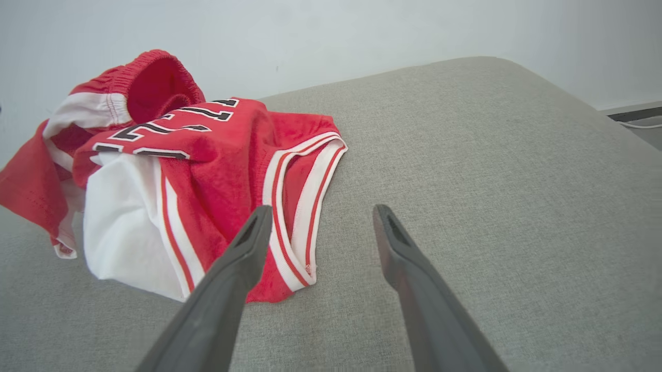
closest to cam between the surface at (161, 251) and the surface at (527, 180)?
the surface at (161, 251)
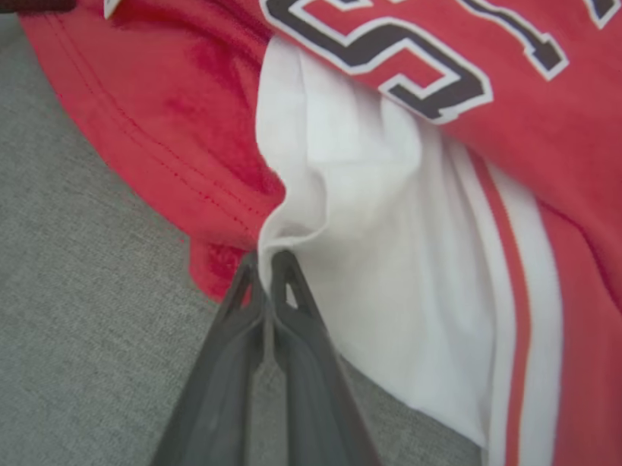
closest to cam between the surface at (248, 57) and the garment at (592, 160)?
the garment at (592, 160)
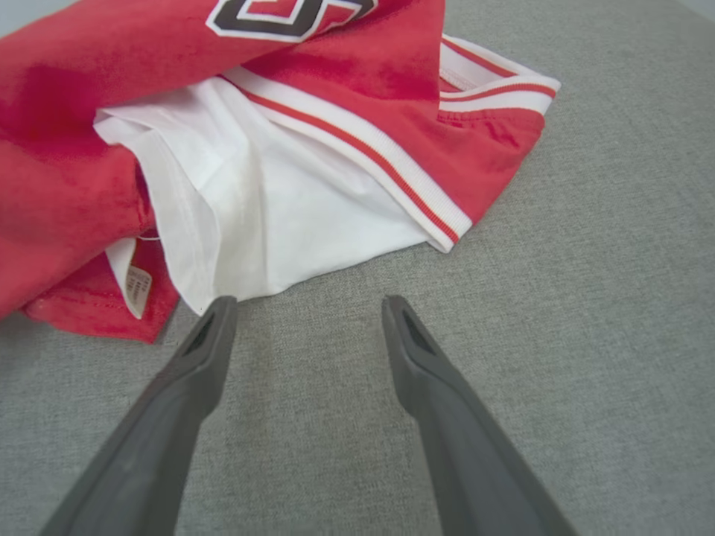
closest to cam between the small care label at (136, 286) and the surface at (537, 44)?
the small care label at (136, 286)
